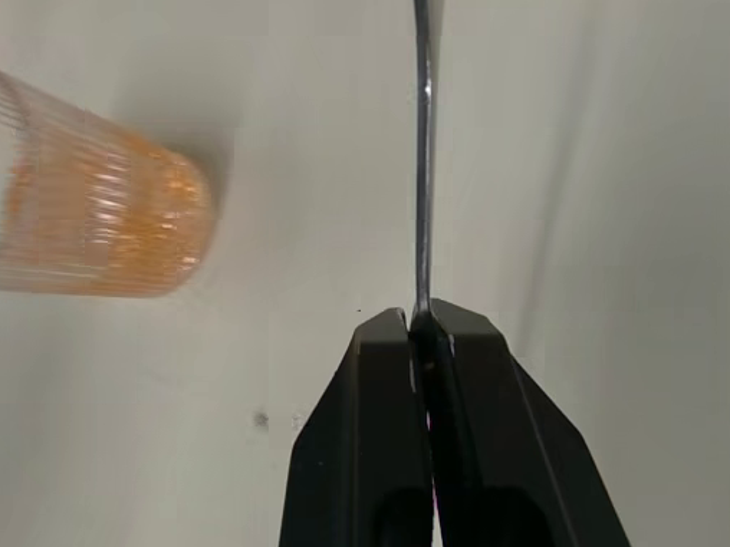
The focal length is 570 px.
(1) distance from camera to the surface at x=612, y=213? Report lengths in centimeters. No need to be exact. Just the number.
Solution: 20
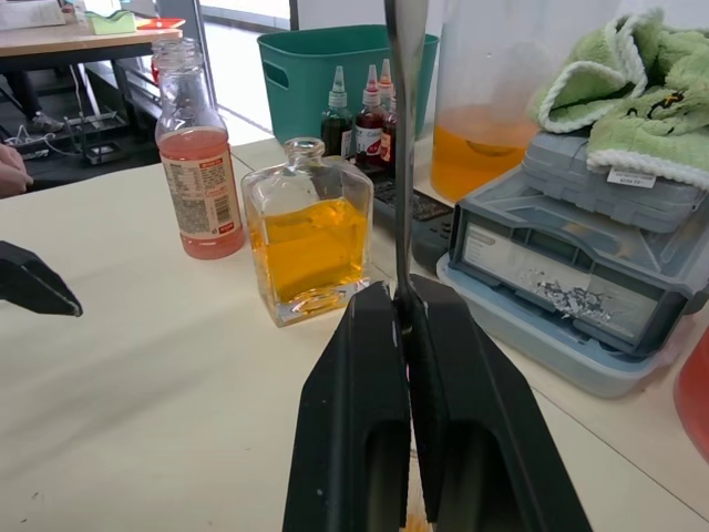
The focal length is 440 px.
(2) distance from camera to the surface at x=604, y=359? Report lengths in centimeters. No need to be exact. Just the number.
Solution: 29
